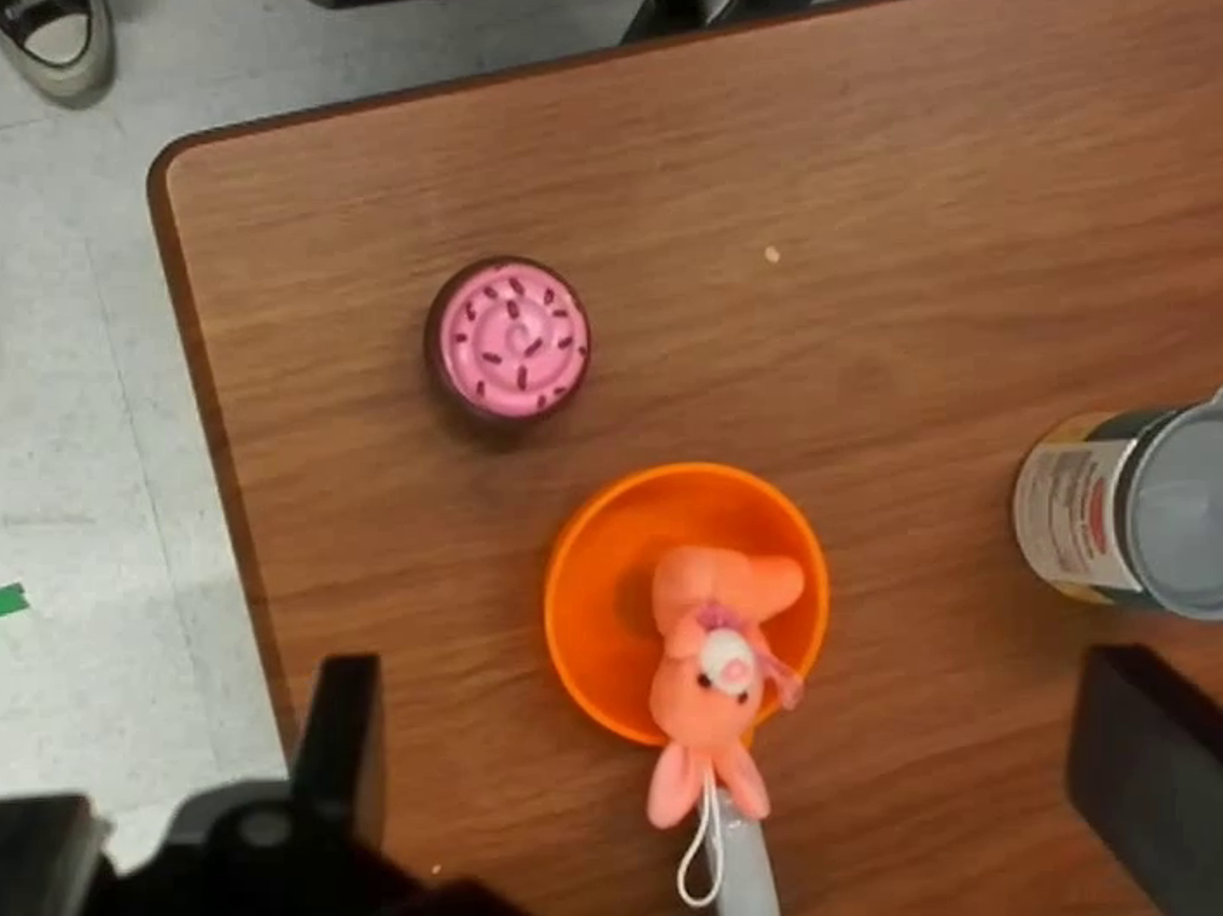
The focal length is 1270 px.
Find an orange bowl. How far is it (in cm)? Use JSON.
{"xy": [593, 613], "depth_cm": 41.1}
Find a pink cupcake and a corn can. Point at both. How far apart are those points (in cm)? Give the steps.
Pink cupcake: pixel (511, 345), depth ~ 36.1 cm
Corn can: pixel (1220, 516), depth ~ 38.2 cm
Gap in the image plane ~ 21.9 cm
Depth gap = 38.2 - 36.1 = 2.1 cm
Straight-line distance = sqrt(gap in the image plane**2 + depth gap**2) = sqrt(21.9**2 + 2.1**2) = 22.0 cm
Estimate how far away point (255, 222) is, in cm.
39.8
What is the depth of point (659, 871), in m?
0.424
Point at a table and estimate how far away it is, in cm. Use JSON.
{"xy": [887, 194], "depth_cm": 42.1}
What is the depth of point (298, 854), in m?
0.111
